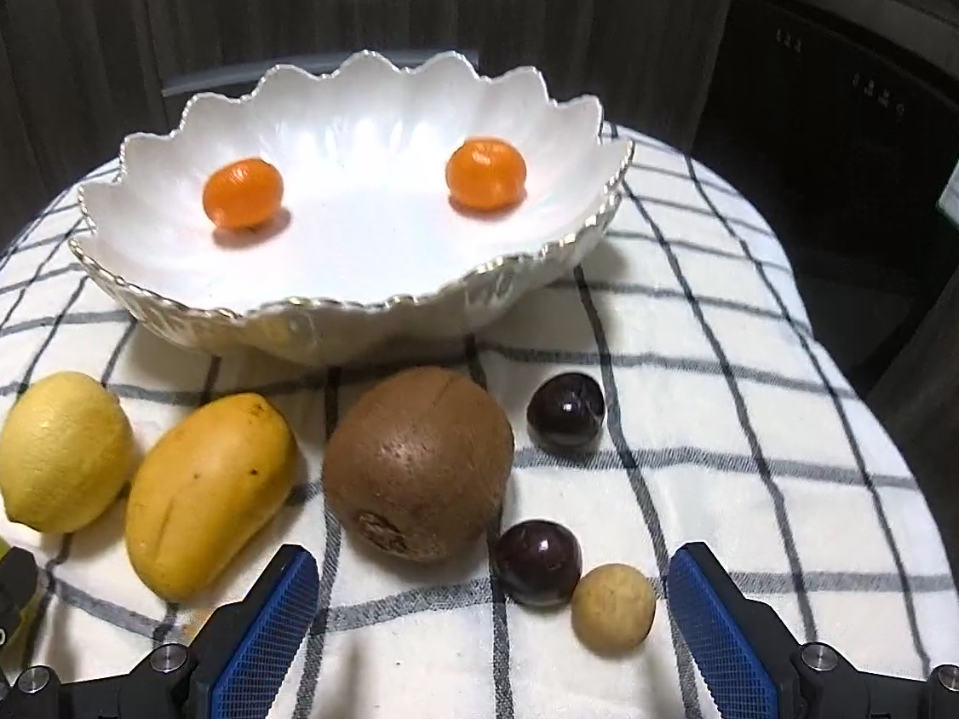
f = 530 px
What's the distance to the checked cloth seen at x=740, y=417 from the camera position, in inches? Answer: 8.5 inches.
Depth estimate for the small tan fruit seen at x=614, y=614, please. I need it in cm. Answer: 14.1 centimetres.
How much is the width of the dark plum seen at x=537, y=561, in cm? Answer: 2.6 centimetres.
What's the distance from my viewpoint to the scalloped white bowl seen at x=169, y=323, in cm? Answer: 15.7 centimetres.
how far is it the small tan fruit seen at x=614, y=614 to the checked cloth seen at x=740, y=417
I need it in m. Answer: 0.120 metres.
